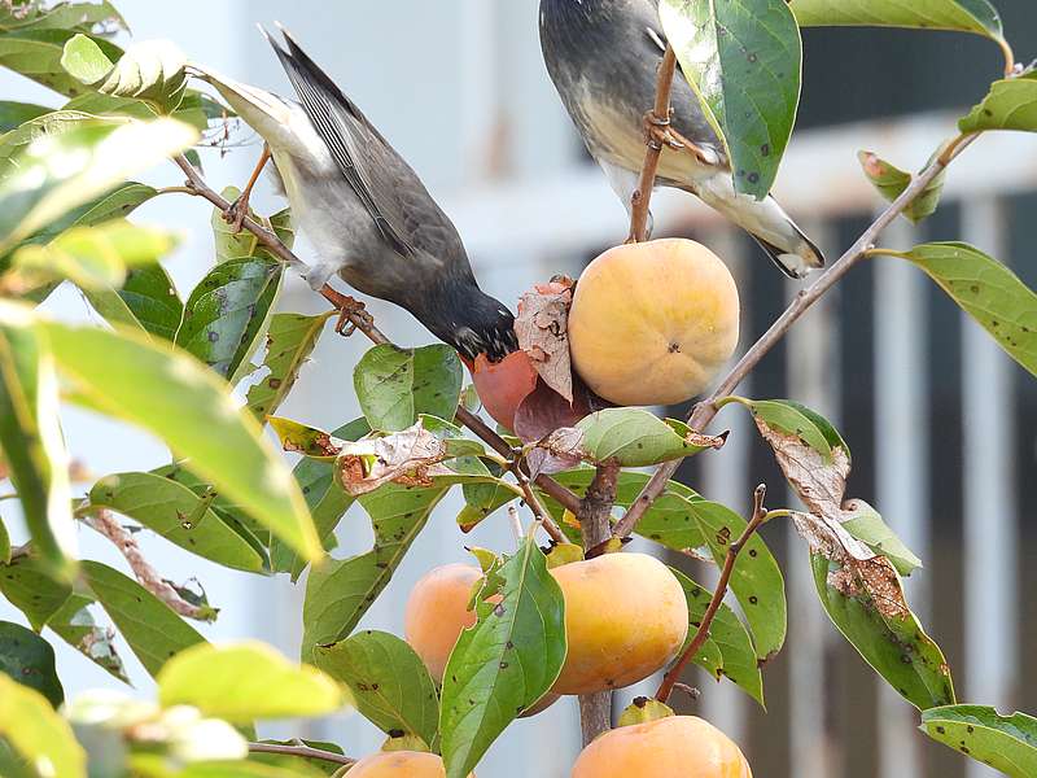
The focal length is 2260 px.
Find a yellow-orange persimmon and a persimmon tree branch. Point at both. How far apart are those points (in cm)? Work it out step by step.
Yellow-orange persimmon: pixel (653, 322), depth ≈ 94.8 cm
Persimmon tree branch: pixel (786, 324), depth ≈ 99.2 cm
Offset in the image plane ≈ 6.1 cm
Depth offset = 99.2 - 94.8 = 4.4 cm
Distance = √(offset in the image plane² + depth offset²) = √(6.1² + 4.4²) = 7.5 cm
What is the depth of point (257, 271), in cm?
104.8
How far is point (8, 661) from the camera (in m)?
0.953
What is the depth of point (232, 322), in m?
1.009
